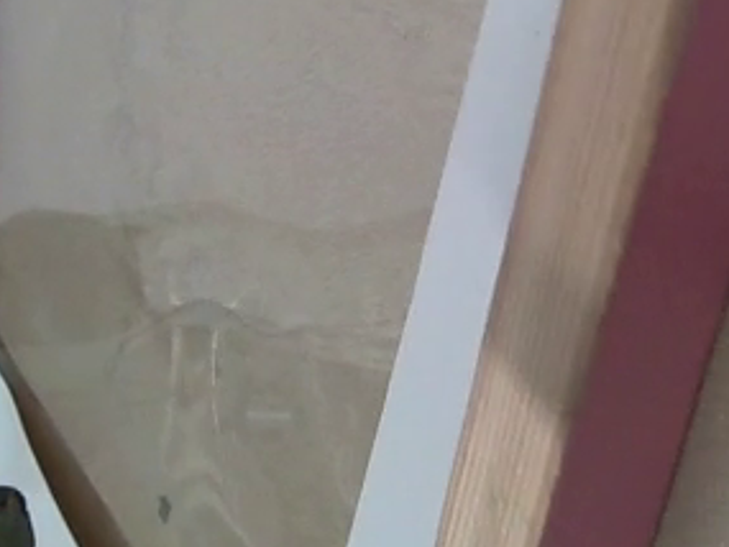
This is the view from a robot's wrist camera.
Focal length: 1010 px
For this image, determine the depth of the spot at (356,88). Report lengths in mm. I'd say 162 mm.
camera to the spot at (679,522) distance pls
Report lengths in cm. Somewhere near 11.5 cm.
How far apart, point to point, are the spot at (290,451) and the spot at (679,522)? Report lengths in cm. Estimated: 9.0 cm.
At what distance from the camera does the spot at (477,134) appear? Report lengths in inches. Its depth is about 5.4 in.
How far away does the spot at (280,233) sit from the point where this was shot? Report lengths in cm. Roughly 18.7 cm.
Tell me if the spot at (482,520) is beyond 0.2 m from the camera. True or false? false
